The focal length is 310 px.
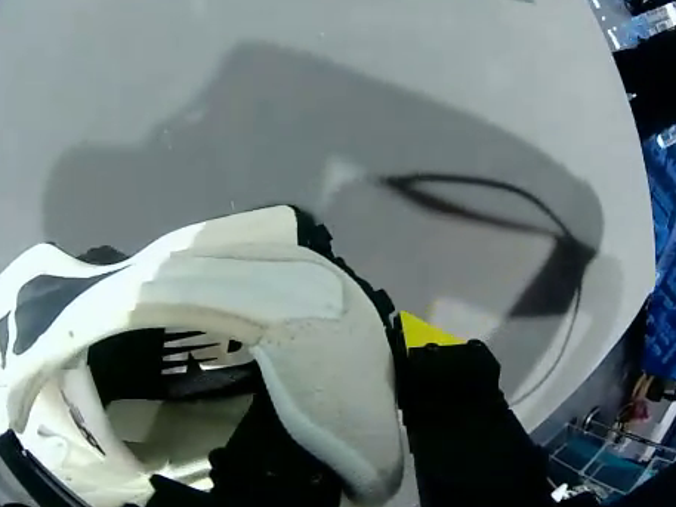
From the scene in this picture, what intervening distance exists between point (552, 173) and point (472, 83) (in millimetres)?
151

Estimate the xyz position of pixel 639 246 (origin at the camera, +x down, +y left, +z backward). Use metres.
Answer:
(0.018, -0.565, -0.390)

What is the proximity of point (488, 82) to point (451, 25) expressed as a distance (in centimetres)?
7.5

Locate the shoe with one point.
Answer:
(193, 291)

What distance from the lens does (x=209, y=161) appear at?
217 mm

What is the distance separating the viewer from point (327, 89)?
232 millimetres

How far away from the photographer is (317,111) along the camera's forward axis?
0.763 feet

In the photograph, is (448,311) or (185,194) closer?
(185,194)

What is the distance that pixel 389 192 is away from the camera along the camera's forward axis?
0.831 feet

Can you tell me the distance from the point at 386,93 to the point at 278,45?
0.105m

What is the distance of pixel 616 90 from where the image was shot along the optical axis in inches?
13.60

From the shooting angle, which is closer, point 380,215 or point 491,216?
point 380,215

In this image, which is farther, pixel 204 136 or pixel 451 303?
pixel 451 303

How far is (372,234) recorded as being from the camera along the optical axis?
0.253 m

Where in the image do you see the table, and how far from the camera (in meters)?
[193, 83], 0.205 meters

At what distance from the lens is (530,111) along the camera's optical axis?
0.940ft

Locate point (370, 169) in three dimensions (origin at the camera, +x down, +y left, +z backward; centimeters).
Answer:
(-6.8, -2.6, -24.7)

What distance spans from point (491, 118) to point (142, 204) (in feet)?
1.096

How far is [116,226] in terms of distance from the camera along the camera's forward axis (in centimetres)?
20.3
